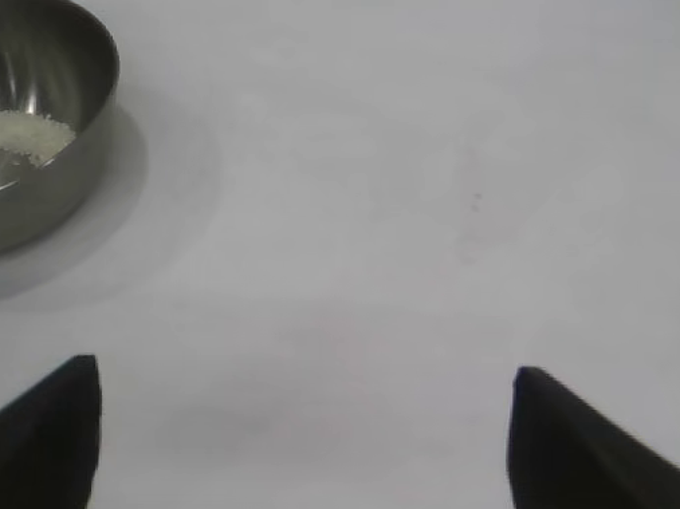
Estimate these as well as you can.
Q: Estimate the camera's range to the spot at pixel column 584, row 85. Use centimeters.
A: 53.0 cm
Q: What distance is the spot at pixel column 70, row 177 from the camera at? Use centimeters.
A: 36.5 cm
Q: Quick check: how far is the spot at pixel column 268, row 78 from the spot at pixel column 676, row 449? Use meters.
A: 0.367 m
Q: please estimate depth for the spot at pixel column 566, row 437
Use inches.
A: 4.0 in
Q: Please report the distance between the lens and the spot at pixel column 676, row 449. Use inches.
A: 13.6 in
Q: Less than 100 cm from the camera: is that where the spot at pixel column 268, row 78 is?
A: yes
